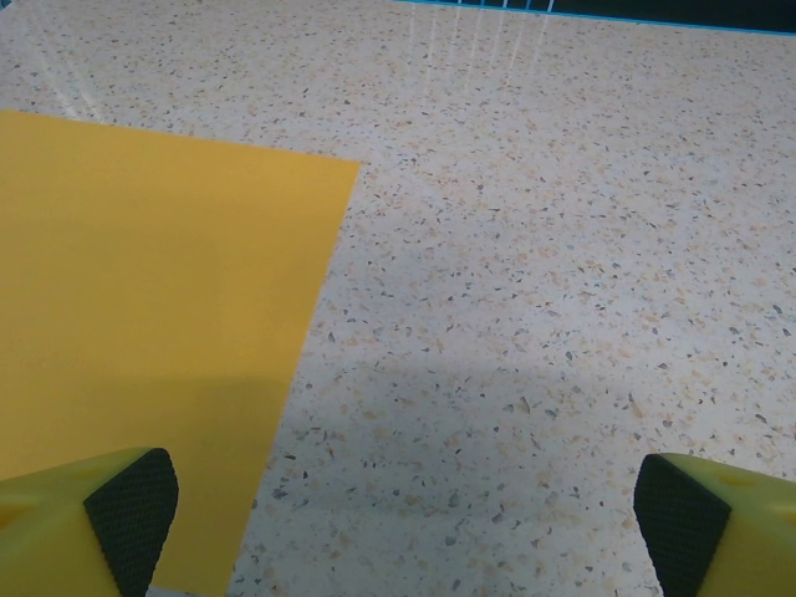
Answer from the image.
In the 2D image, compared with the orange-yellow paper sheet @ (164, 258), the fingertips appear lower.
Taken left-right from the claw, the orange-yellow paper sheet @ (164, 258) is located 10.0 centimetres to the left.
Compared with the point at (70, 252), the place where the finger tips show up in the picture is lower.
